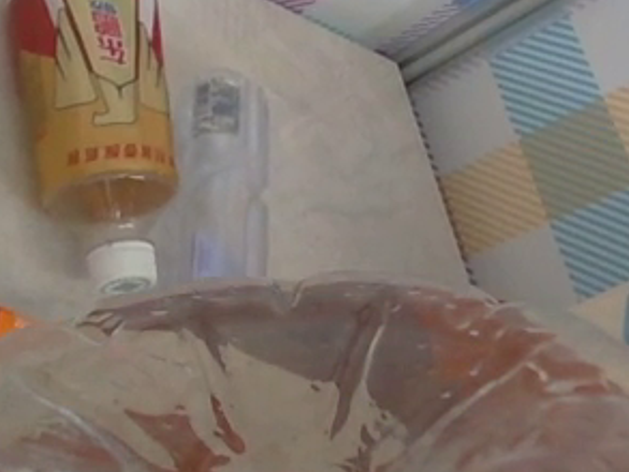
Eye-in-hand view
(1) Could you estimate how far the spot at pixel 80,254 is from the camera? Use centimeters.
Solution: ~41.7 centimeters
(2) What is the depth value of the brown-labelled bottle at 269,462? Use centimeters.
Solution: ~9.1 centimeters
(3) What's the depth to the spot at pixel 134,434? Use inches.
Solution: ~3.5 inches
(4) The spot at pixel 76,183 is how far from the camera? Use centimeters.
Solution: ~37.8 centimeters
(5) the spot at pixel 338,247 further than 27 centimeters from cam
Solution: yes
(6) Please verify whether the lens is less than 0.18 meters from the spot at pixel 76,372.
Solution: yes
